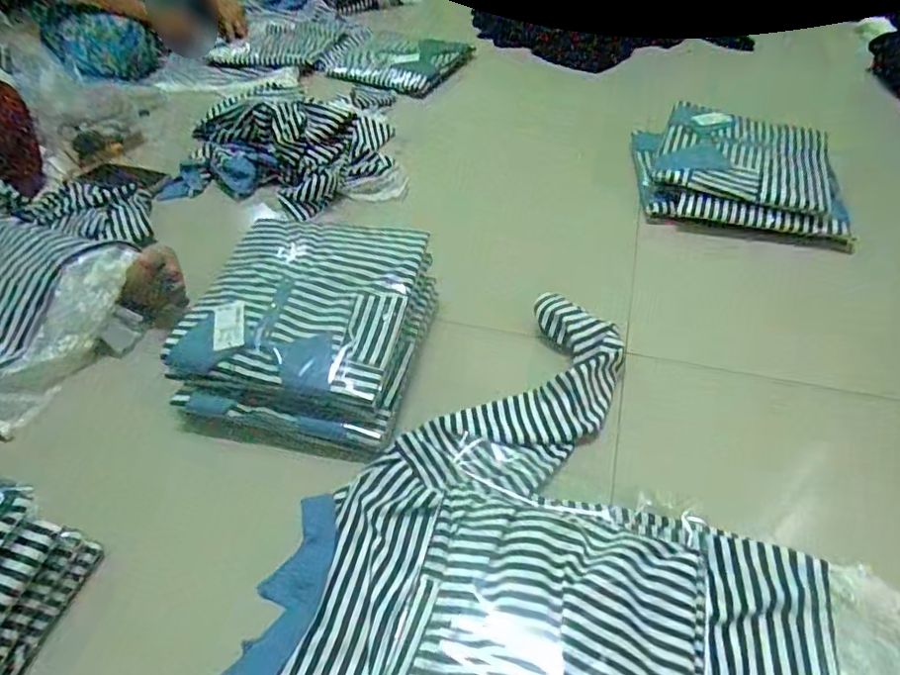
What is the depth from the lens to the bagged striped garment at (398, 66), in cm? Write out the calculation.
Edges: (332, 50), (461, 67)
True size across the view ≈ 32.2 cm
Size in pixels = √((461 - 332)² + (67 - 50)²) = 130 px
Focal length ≈ 570 px
Distance = focal length · true size / size in pixels = 570 · 32.2 / 130 = 141.2 cm
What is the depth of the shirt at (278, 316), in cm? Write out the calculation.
Edges: (169, 334), (403, 334)
True size across the view ≈ 29.9 cm
Size in pixels = 403 - 169 = 234 px
Distance = focal length · true size / size in pixels = 570 · 29.9 / 234 = 72.8 cm
